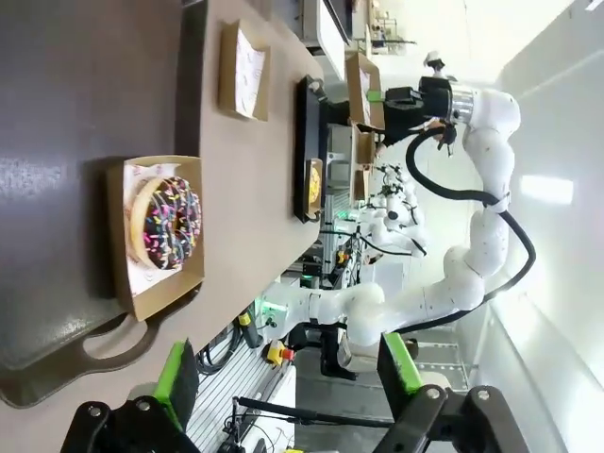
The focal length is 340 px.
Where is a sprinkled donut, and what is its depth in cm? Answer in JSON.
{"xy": [166, 209], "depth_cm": 31.0}
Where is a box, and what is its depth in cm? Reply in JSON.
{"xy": [145, 304], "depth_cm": 31.1}
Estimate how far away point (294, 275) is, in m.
2.75
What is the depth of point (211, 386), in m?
0.79
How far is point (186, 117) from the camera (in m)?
0.37
